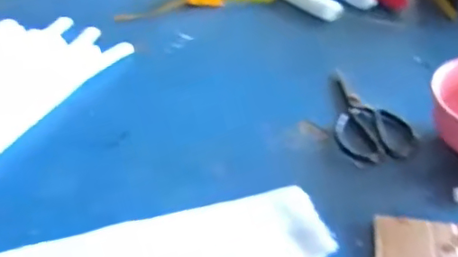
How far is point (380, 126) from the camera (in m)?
0.689
